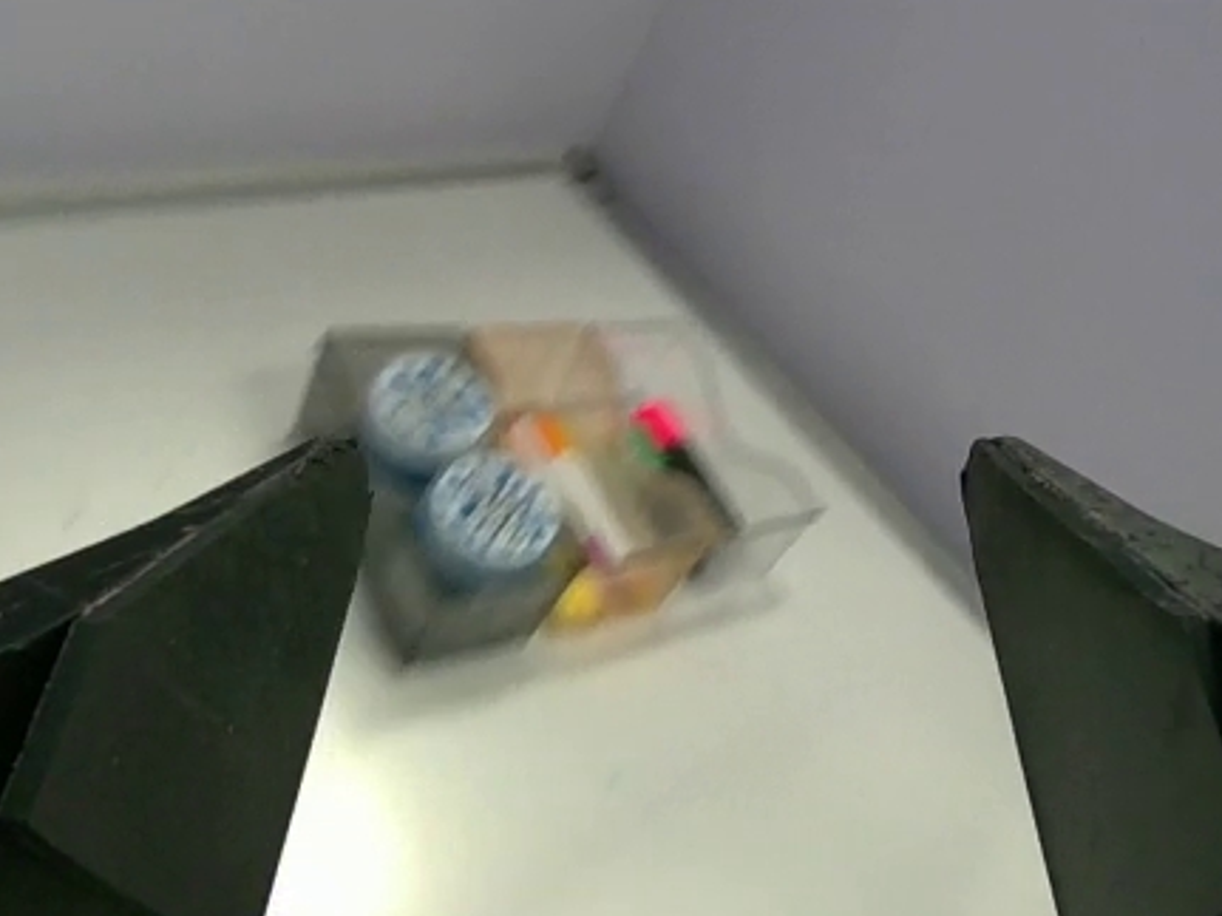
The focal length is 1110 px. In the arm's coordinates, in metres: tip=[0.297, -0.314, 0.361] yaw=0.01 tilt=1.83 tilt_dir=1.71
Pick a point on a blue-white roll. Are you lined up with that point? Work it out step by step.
Blue-white roll: pixel (429, 406)
Where the gripper would land if lowered straight down: below the picture
Gap right in the picture ≈ -0.009 m
Gap up in the picture ≈ 0.312 m
Picture right, in the arm's axes = (cos(yaw), sin(yaw)) = (cos(0.01), sin(0.01)) = (1.000, 0.010)
Picture up, in the arm's axes = (-sin(yaw), cos(yaw)) = (-0.010, 1.000)
Move = gap right × picture right + gap up × picture up = -0.009 × (1.000, 0.010) + 0.312 × (-0.010, 1.000) = (-0.012, 0.312) m
Target = tip + move = (0.297, -0.314) + (-0.012, 0.312) = (0.285, -0.002) m
Distance to move = √((-0.012)² + 0.312²) = 0.312 m
Lined up (within 0.02 m)? 0.312 ≥ 0.02, so no
